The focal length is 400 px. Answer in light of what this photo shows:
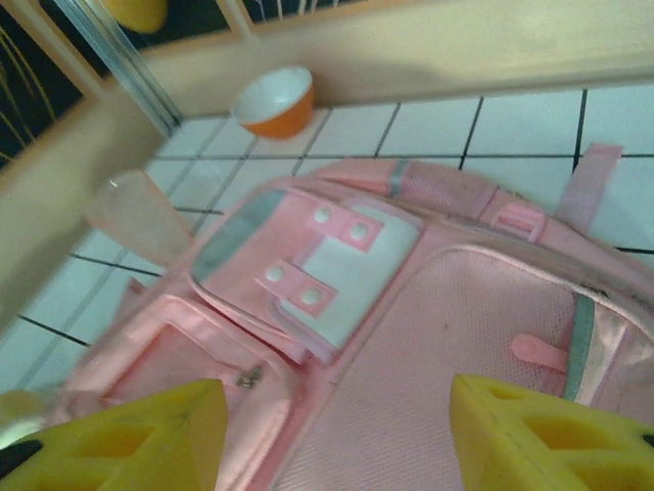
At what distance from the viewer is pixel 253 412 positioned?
9.01 inches

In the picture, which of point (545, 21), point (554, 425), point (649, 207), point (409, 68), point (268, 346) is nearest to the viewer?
point (554, 425)

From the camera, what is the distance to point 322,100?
0.594 meters

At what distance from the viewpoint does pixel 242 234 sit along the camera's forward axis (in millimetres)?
336

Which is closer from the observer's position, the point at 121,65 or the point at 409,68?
the point at 409,68

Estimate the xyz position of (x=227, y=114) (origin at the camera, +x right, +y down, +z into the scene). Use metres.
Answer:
(-0.165, -0.225, 0.669)

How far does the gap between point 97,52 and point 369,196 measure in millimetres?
603

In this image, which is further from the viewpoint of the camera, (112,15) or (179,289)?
(112,15)

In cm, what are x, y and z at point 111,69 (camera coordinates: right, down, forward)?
(-36.3, -30.5, 67.5)

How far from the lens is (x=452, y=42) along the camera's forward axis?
457 millimetres

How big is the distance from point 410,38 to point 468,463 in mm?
492

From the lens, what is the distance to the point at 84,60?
0.643 m

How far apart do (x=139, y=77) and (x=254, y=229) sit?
0.533m

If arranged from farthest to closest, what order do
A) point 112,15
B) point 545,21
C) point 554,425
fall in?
point 112,15
point 545,21
point 554,425

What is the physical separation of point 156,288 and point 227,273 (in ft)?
0.232

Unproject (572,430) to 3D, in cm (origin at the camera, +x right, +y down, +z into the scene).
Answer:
(4.3, 3.1, 6.9)

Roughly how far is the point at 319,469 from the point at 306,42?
509 millimetres

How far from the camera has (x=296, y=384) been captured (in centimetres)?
23.3

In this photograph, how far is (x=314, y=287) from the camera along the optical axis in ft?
0.886

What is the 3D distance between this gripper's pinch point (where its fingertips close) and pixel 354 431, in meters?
0.126

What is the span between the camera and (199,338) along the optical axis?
0.280 m

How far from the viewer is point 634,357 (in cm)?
20.5

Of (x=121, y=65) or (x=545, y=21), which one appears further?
(x=121, y=65)

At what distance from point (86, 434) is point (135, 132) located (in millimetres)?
762

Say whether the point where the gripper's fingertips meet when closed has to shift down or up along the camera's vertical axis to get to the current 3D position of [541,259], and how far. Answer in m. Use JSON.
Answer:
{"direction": "up", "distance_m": 0.029}

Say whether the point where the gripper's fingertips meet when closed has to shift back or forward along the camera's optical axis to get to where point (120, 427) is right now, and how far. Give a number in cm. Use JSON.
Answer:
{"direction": "back", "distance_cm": 2.2}

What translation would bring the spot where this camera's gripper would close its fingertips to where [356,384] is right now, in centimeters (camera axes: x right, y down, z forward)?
(1.4, 3.9, 12.7)
